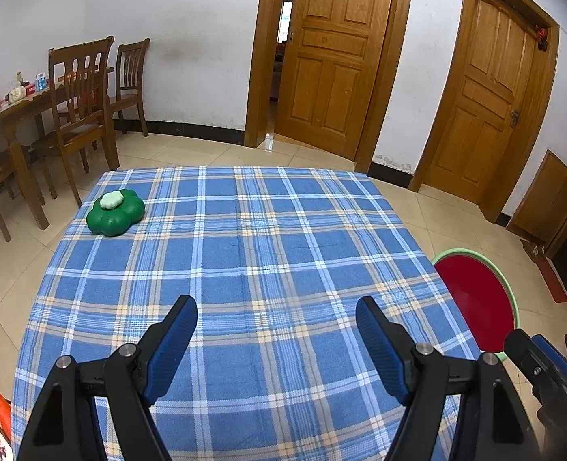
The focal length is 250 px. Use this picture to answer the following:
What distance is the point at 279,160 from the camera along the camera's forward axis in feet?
5.875

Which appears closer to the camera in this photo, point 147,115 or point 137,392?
point 137,392

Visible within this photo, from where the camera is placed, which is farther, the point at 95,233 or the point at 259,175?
the point at 259,175

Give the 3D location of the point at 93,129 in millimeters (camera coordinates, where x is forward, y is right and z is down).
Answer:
(1008, -1055, -567)

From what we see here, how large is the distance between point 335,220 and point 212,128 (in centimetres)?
182.1

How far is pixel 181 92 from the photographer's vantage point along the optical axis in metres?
1.702

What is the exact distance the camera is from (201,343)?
0.703ft

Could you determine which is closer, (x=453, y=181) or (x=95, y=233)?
(x=95, y=233)

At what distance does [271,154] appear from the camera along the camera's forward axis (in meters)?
1.861

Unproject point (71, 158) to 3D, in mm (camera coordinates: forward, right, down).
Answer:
(1538, -1857, -645)

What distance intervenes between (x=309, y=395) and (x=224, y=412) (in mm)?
77

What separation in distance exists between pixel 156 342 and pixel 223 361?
0.155 meters

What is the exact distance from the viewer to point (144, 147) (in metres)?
1.764

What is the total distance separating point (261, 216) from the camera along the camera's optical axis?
0.371m

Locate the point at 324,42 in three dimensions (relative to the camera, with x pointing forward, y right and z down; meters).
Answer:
(1.525, 0.325, -1.471)

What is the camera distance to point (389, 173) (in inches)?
68.97

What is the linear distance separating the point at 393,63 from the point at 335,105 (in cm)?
63.1

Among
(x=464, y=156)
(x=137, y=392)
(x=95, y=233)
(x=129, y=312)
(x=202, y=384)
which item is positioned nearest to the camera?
(x=137, y=392)

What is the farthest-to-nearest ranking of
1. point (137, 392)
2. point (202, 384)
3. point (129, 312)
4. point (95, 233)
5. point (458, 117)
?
point (458, 117), point (95, 233), point (129, 312), point (202, 384), point (137, 392)

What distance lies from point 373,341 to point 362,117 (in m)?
1.964

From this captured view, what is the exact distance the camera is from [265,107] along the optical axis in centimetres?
184.2

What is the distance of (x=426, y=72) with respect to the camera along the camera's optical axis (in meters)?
1.209

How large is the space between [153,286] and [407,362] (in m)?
0.266
